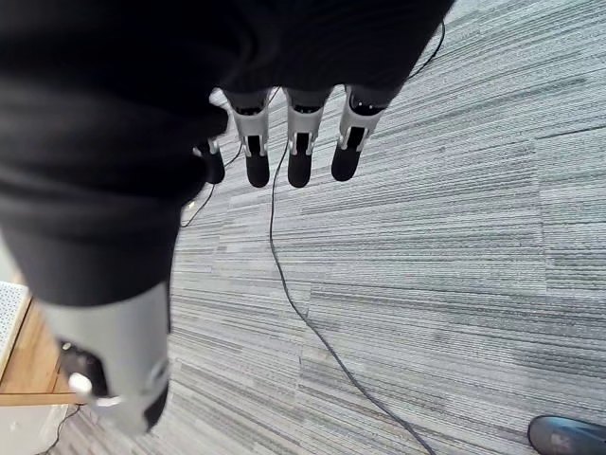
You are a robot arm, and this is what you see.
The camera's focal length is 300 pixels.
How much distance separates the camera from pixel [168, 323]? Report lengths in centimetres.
Looks like 7.8 cm.

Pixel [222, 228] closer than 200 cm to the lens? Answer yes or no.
yes

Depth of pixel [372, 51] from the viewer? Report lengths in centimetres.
It's about 7.2 cm away.

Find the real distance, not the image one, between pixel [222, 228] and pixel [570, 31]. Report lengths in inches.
They're about 40.9 in apart.

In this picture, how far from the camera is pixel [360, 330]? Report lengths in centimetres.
Depth: 65.9 cm.

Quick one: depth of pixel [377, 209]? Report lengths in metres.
Depth: 0.727 m.

